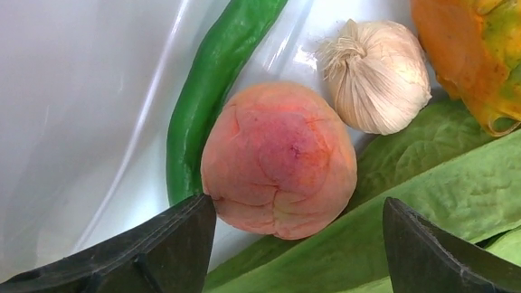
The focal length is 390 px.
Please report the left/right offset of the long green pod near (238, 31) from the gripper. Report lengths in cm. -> Roughly 2.5 cm to the left.
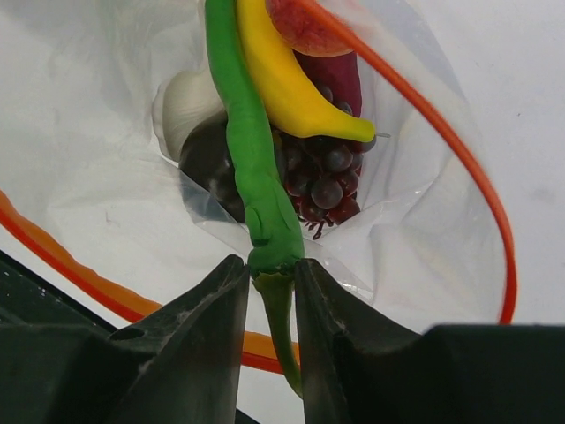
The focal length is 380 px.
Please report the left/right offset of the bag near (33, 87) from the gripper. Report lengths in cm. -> Roughly 19.0 cm to the left.
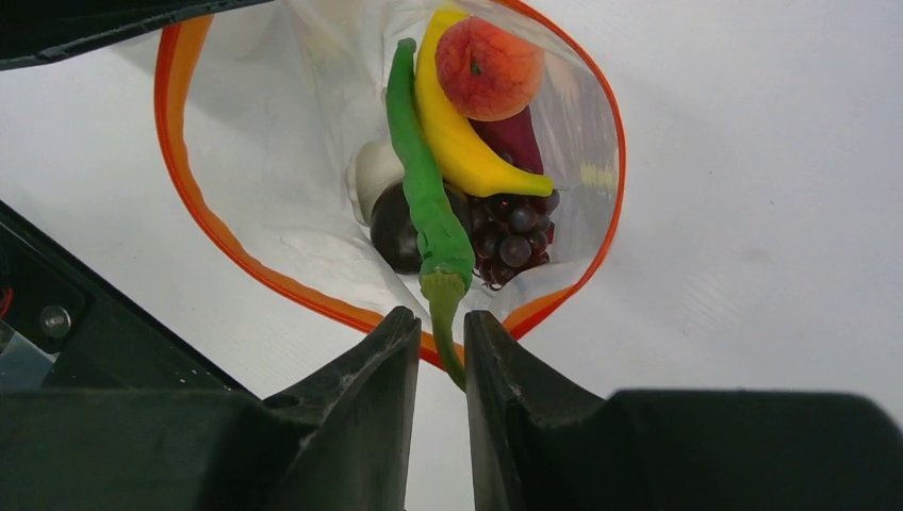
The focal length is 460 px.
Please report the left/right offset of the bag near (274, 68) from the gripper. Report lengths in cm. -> Roughly 14.2 cm to the left.
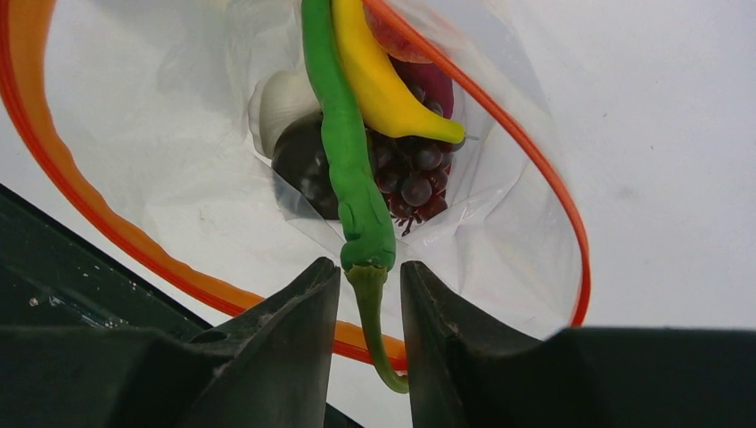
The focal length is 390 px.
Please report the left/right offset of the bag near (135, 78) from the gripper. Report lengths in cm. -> Roughly 18.7 cm to the left.
